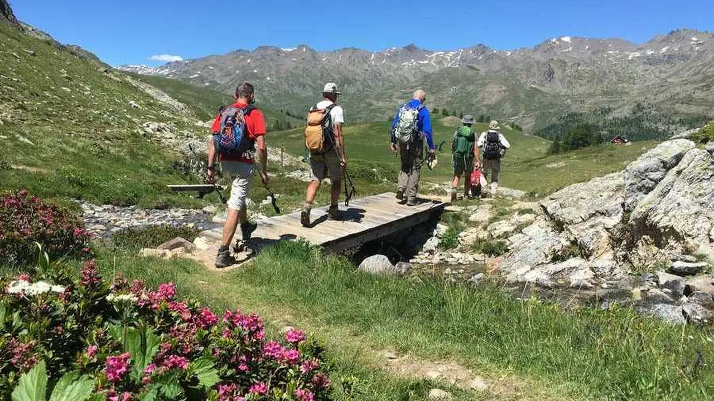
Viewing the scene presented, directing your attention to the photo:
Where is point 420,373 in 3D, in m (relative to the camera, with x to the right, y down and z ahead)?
(0.63, 1.72, 4.86)

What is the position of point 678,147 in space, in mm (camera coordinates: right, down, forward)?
(7666, -1259, 11695)

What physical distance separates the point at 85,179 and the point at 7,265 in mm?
12513

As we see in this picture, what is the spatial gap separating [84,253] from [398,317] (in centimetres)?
531

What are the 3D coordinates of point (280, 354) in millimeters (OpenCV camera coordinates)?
(-475, 963, 3057)

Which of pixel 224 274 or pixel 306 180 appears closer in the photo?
pixel 224 274

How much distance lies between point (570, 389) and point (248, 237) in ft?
22.4

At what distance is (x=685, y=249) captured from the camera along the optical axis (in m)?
9.25

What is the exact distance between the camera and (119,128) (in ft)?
85.1

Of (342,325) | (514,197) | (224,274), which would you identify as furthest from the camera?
(514,197)

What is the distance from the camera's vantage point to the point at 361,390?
13.5ft

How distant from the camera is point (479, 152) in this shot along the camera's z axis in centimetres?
1911

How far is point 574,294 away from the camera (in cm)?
850

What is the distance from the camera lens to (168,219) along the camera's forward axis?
640 inches

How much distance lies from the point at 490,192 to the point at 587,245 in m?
8.37

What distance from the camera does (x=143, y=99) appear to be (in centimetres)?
4012

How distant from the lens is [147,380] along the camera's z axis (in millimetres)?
2266

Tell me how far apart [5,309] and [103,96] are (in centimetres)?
3540

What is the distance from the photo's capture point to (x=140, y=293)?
11.1ft

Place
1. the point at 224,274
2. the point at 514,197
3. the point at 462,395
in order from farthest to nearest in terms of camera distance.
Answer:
the point at 514,197 > the point at 224,274 > the point at 462,395

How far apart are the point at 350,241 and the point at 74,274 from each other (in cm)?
765

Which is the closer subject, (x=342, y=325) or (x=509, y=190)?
(x=342, y=325)

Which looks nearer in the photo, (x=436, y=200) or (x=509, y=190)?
(x=436, y=200)
